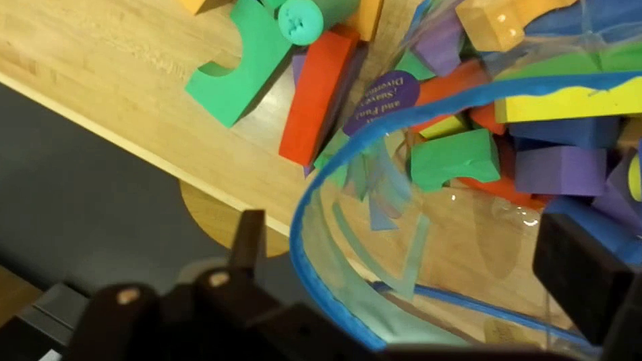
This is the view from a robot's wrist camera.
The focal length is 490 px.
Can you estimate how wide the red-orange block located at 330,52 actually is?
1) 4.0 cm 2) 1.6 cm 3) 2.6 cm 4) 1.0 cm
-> 1) 4.0 cm
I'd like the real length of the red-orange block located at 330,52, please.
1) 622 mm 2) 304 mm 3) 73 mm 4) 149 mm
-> 4) 149 mm
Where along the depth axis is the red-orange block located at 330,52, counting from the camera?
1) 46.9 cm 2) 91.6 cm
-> 1) 46.9 cm
